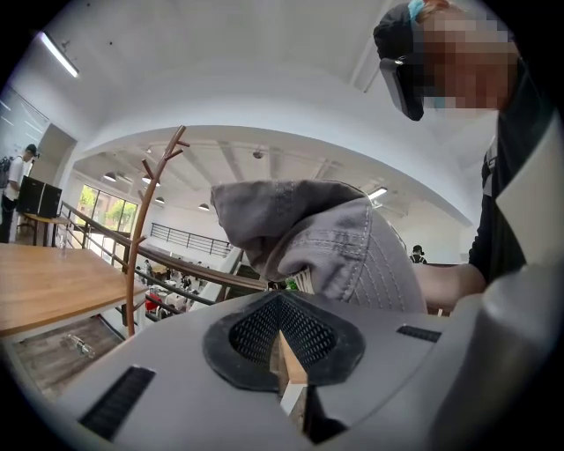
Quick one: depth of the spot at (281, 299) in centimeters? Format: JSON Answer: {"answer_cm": 9.5}
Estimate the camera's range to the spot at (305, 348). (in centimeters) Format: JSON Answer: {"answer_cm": 7.0}
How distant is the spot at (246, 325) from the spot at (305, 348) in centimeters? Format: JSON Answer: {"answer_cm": 4.5}
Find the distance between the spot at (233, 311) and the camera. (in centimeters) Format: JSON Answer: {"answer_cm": 7.0}
